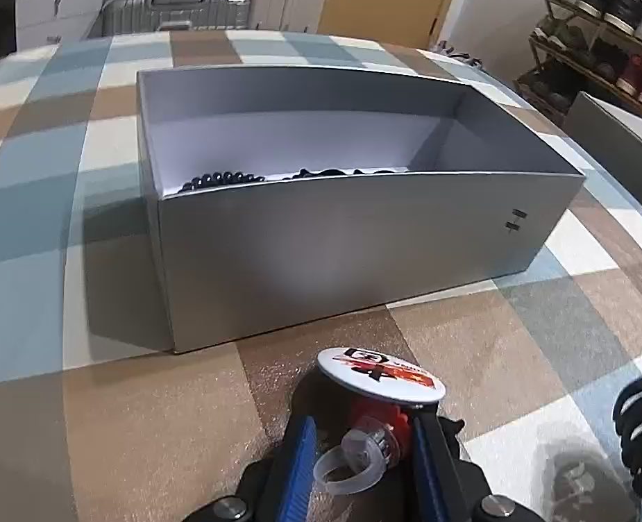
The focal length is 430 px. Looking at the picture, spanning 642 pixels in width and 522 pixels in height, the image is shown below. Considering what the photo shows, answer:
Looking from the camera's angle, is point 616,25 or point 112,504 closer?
point 112,504

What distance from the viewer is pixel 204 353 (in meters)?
0.142

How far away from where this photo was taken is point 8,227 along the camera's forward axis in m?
0.168

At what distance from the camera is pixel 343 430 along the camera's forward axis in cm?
13.1

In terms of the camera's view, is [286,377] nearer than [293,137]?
Yes

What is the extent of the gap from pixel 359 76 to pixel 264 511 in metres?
0.192

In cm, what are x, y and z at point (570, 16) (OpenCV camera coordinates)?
(94.8, -103.5, 129.8)

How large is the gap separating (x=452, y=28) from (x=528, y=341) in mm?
2533

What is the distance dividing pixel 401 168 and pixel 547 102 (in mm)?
1514

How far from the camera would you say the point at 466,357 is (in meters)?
0.162

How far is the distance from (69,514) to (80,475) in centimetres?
1.3

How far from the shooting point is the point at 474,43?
6.700ft

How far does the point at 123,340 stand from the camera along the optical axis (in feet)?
0.457

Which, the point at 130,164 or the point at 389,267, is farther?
the point at 130,164

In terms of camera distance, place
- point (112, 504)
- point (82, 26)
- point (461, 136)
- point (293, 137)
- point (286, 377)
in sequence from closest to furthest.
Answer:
point (112, 504) → point (286, 377) → point (293, 137) → point (461, 136) → point (82, 26)

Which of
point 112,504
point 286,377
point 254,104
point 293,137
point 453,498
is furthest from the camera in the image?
point 293,137

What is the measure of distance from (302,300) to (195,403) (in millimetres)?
51

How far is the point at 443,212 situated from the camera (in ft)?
0.478

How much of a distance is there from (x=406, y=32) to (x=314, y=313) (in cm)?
244.9

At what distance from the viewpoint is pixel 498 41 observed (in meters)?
1.885

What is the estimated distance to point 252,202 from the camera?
109 mm

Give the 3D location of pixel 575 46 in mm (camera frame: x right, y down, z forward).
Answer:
(905, -848, 1248)

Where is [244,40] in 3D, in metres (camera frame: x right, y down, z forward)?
(-0.086, -0.240, 0.415)
